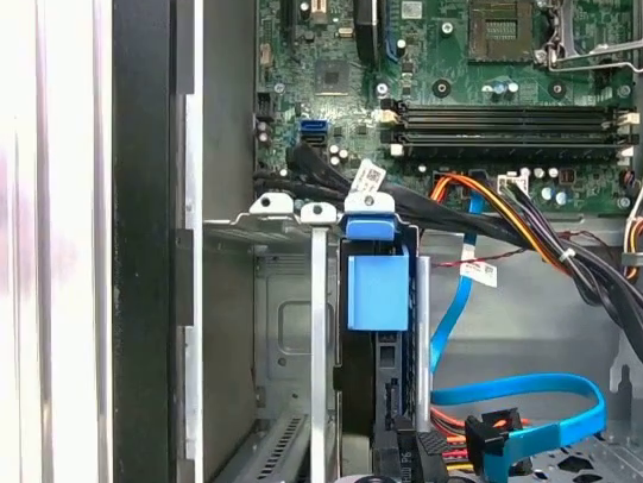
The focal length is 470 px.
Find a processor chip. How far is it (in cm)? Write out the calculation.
Pixel: (500, 37)
Opposite edges: (470, 29), (531, 29)
Apparent size = 531 − 470 = 61 px
True size ≈ 4.0 cm
Distance from the camera = focal length × true size / apparent size = 470 × 4.0 / 61 = 30.8 cm
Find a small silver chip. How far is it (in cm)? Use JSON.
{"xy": [410, 7], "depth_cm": 30.5}
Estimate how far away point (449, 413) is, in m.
0.322
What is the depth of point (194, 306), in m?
0.155
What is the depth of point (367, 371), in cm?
17.0
